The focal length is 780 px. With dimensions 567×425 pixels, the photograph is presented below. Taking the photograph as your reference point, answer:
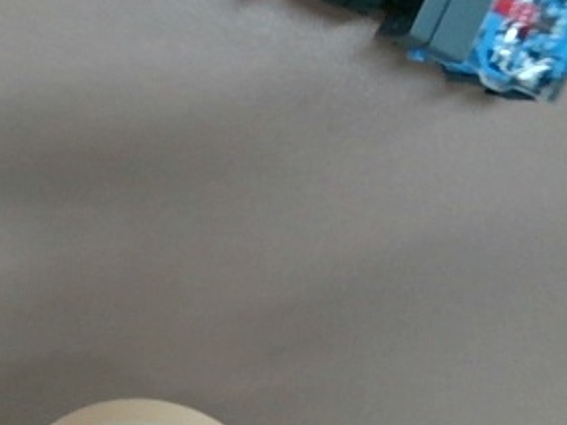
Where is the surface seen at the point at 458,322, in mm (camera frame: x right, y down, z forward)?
(49, 32, 229)

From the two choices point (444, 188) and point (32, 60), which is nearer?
point (32, 60)

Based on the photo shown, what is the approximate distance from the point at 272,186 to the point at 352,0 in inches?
2.15

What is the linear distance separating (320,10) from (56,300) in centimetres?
10.7

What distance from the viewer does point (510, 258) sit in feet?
0.74

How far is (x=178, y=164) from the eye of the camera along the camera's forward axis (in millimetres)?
210

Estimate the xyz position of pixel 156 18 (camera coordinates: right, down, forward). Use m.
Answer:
(-0.033, -0.051, 0.201)

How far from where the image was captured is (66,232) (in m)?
0.21

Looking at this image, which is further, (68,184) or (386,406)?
(386,406)

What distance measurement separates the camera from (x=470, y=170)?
22.0cm

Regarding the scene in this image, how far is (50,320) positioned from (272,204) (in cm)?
7.1

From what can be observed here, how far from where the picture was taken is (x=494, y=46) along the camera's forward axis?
0.608ft

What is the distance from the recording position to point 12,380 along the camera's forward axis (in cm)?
21.7

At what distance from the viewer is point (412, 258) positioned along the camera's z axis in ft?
0.73

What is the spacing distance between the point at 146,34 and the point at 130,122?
0.02 m

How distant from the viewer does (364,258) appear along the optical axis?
222 millimetres

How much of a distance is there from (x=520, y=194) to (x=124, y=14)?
0.388ft

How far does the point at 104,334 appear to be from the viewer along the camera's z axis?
0.713ft

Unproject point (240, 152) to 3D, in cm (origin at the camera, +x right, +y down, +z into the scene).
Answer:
(-1.2, -1.6, 21.1)
